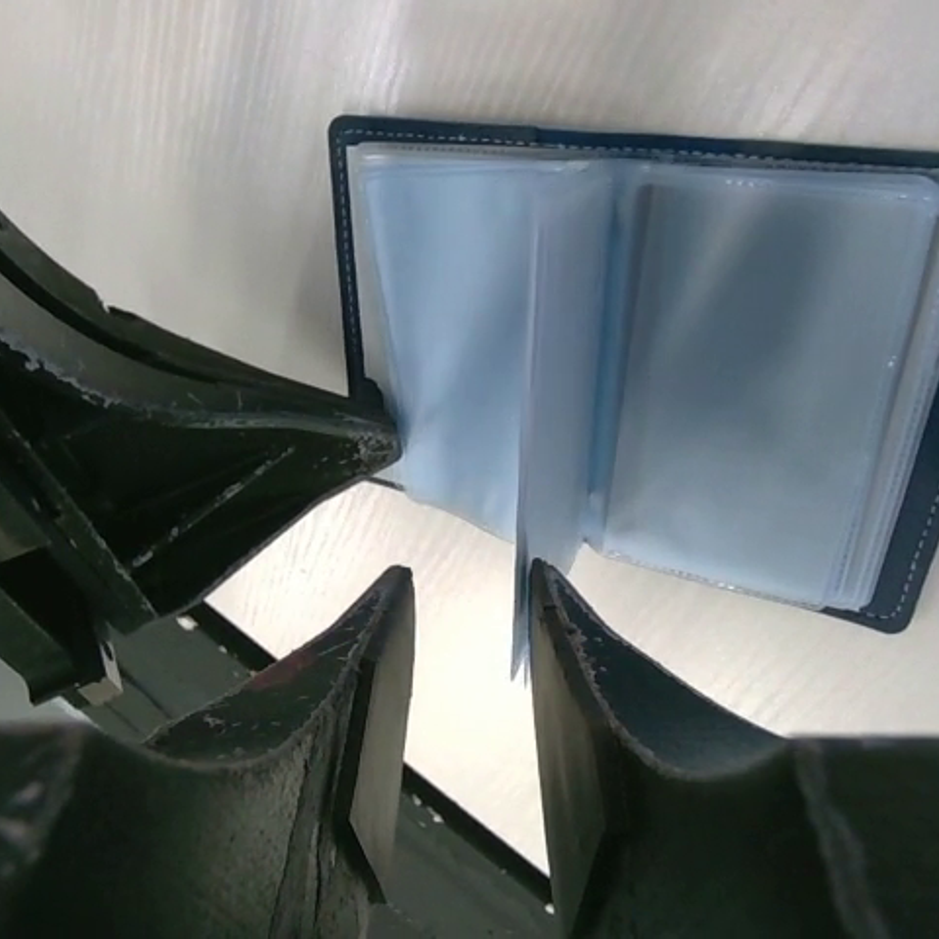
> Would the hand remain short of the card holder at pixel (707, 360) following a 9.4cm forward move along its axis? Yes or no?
no
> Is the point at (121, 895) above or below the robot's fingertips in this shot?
below
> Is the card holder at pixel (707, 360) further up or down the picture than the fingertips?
up
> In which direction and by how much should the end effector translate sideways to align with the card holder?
right: 5.2cm
